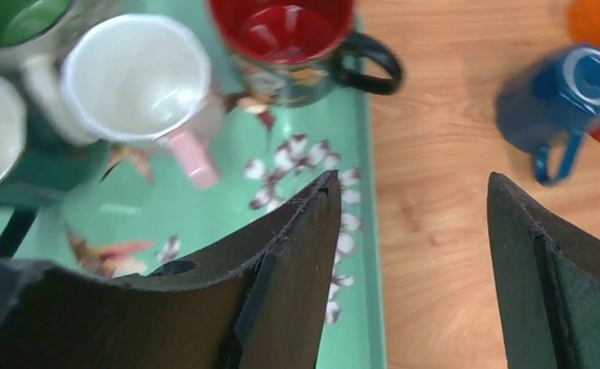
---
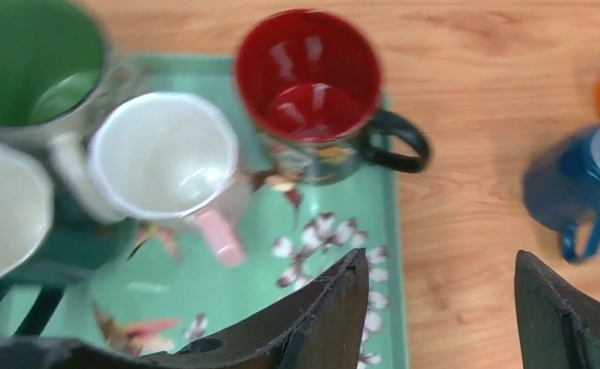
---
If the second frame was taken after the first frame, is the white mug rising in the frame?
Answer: No
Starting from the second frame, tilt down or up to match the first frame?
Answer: Down
